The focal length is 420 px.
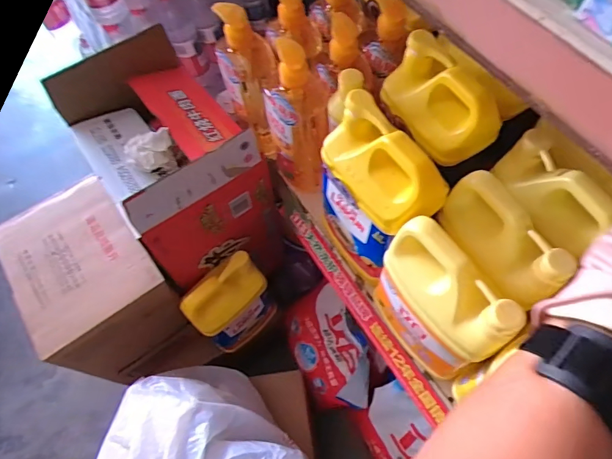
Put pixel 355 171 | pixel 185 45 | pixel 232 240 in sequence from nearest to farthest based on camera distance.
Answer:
pixel 355 171 < pixel 232 240 < pixel 185 45

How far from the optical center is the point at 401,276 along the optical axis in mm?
443

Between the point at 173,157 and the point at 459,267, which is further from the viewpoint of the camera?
the point at 173,157

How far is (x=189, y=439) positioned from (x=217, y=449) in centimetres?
4.2

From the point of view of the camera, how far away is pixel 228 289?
711mm

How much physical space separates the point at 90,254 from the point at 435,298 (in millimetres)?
564

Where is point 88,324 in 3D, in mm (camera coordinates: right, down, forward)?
(-360, 157, 696)

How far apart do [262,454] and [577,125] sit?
1.777 ft

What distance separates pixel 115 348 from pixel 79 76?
1.503 feet

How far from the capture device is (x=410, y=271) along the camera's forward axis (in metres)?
0.43

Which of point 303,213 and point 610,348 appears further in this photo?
point 303,213

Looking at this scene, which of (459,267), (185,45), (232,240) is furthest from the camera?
(185,45)

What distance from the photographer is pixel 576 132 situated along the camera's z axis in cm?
21.5

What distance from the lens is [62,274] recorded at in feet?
2.21

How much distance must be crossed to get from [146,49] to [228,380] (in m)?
0.56

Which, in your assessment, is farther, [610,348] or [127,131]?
[127,131]

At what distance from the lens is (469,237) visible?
1.478ft

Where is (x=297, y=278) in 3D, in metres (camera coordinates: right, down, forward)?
(-0.021, 0.116, 0.994)

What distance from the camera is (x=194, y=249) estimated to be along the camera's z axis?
0.71 metres

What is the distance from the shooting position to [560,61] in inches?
8.36

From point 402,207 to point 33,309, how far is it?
56.0cm

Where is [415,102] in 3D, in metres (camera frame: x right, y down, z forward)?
(0.130, -0.151, 0.500)

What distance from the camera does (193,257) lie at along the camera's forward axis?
2.364ft
